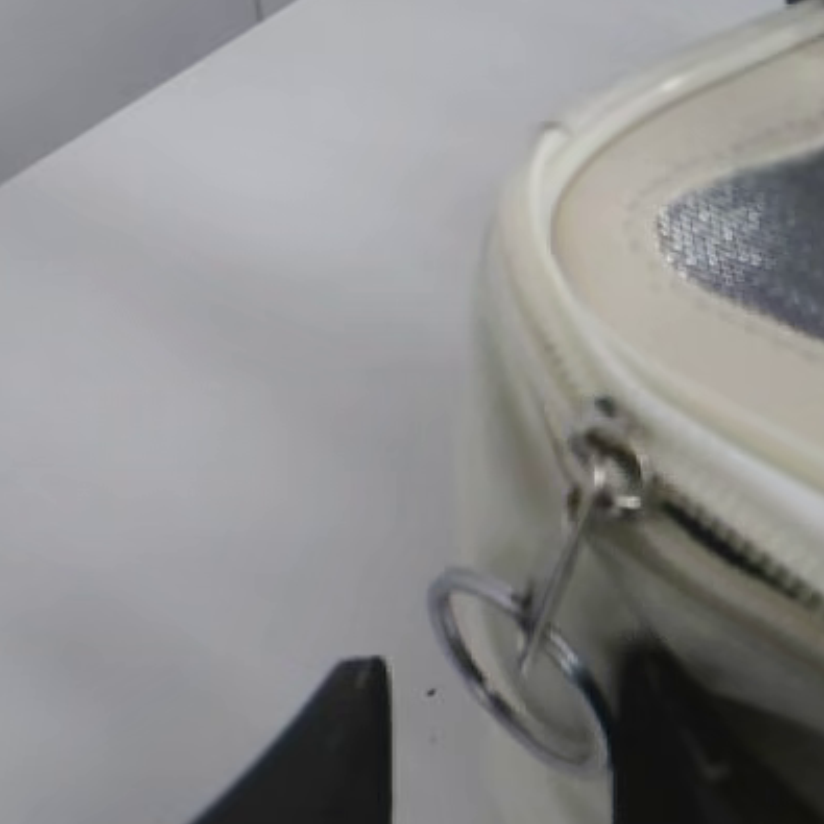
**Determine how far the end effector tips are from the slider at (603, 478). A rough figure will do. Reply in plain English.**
Straight-line range from the fingertips to the slider at (603, 478): 4 centimeters.

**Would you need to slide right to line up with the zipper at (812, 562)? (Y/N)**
Y

